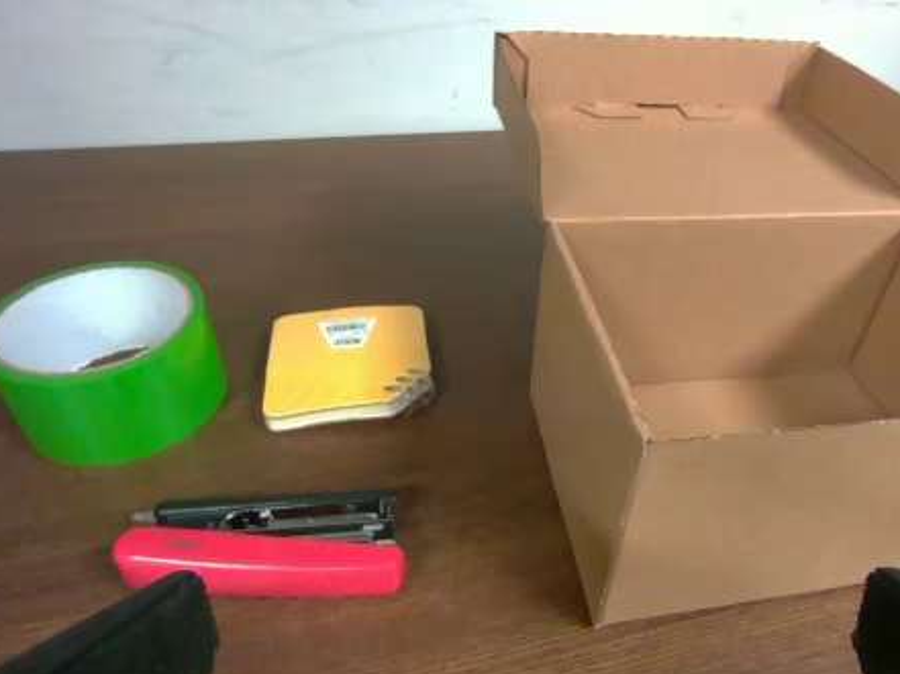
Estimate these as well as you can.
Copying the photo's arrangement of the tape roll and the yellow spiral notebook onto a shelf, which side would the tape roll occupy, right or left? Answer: left
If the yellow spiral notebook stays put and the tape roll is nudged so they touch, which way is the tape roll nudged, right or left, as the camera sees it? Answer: right
